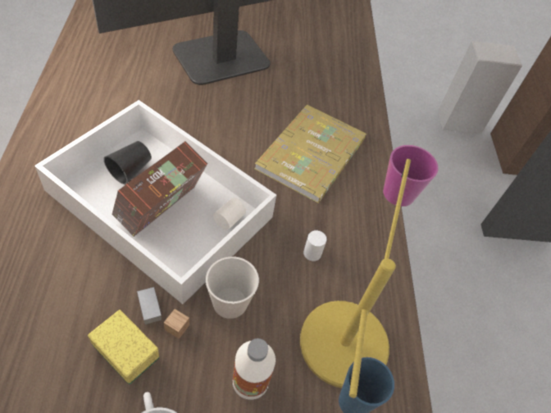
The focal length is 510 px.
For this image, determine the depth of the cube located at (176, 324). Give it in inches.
Around 34.2 in.
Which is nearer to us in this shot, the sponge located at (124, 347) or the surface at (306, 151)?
The sponge located at (124, 347).
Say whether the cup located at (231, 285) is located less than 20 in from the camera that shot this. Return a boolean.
False
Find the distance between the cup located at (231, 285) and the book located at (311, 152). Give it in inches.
Around 14.8 in.
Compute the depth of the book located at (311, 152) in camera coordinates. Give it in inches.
Around 45.5 in.
